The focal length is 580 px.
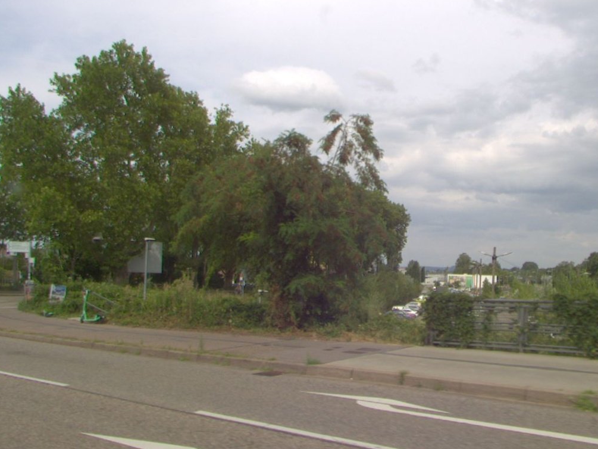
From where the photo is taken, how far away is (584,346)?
1030cm

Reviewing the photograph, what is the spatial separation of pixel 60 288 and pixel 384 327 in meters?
18.7

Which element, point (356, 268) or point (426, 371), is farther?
point (356, 268)

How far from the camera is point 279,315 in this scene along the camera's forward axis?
53.9 ft

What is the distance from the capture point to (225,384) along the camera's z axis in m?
9.12

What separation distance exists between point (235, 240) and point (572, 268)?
44684 millimetres

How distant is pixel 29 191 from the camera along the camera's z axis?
48408 mm

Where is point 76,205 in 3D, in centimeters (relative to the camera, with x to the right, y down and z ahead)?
(-1858, -145, 5287)

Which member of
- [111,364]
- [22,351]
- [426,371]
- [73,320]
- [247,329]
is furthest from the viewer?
[73,320]

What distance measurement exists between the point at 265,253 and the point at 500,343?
717cm

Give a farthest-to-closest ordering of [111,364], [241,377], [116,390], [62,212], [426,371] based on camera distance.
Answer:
[62,212] → [111,364] → [241,377] → [426,371] → [116,390]

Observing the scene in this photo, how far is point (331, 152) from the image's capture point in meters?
17.4

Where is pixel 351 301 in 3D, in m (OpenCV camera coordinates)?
(1.45, 1.99, 15.63)

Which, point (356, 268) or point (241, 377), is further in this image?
point (356, 268)

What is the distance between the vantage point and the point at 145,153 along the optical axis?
5173 cm

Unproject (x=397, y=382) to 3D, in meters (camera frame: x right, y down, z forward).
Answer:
(1.56, 2.39, 8.98)

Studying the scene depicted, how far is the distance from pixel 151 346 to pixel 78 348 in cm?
208

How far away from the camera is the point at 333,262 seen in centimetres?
1558

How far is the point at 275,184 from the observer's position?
1549 cm

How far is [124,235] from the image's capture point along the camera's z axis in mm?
50991

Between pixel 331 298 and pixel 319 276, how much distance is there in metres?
0.67

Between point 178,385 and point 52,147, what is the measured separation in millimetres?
43922
